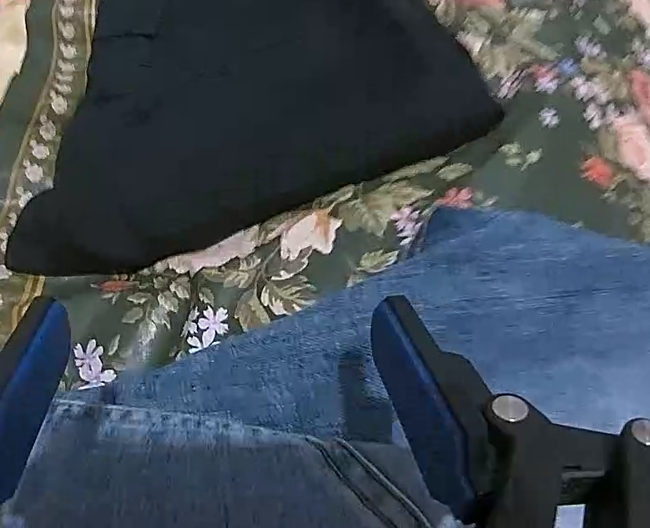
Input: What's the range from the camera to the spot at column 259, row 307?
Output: 20.8 cm
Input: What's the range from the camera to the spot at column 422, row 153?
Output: 23.9 cm
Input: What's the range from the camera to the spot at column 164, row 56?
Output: 28.9 cm
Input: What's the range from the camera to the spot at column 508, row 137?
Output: 23.5 cm
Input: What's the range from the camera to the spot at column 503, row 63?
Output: 27.5 cm
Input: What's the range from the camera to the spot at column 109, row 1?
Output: 30.1 cm
